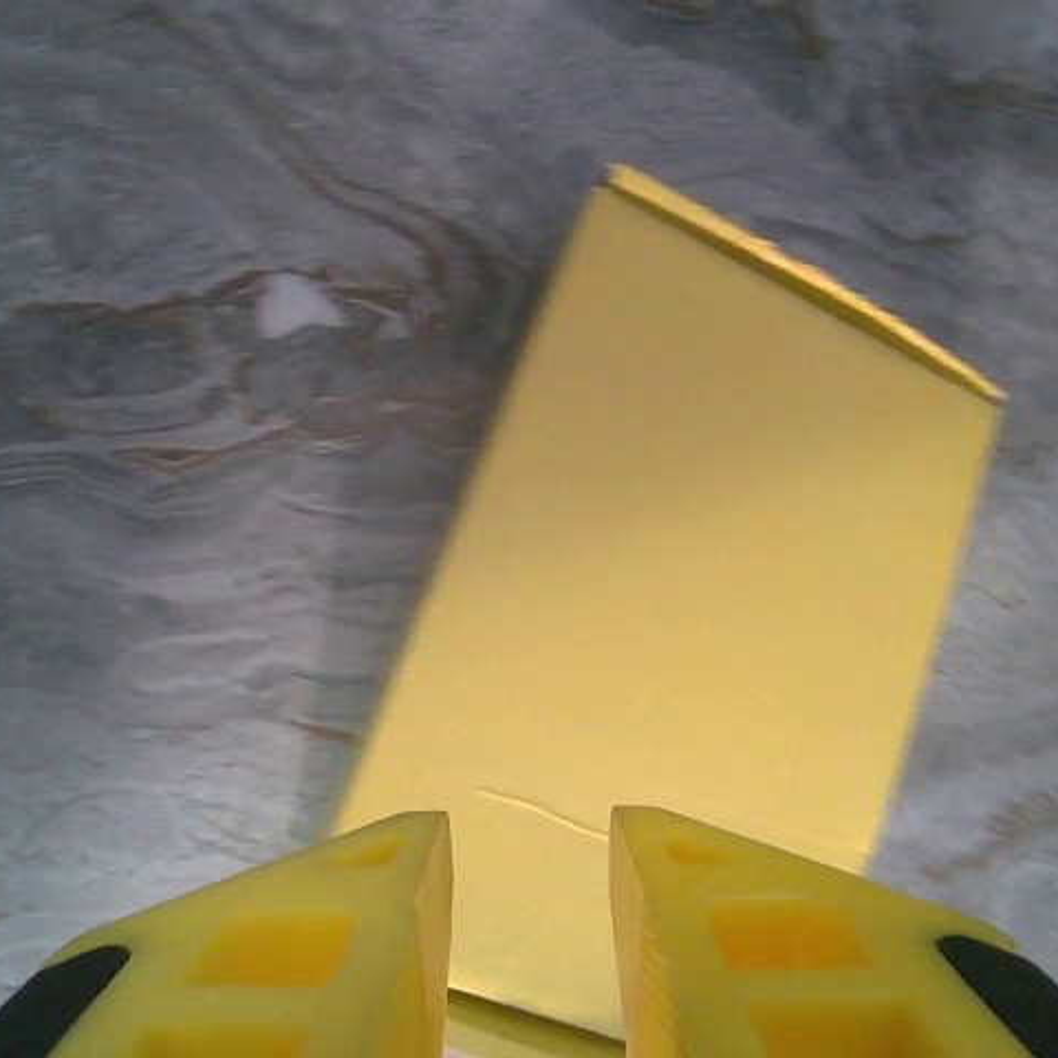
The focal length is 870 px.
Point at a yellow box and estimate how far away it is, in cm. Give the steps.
Location: (682, 611)
Edge pixels: (532, 1012), (827, 277)
Span in pixels = √((827 - 532)² + (1012 - 277)²) = 792 px
Physical span ≈ 19.9 cm
Depth = focal length · physical span / span in pixels = 870 · 19.9 / 792 = 21.9 cm
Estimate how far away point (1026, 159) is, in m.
0.308
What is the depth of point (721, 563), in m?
0.215
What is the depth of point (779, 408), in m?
0.226
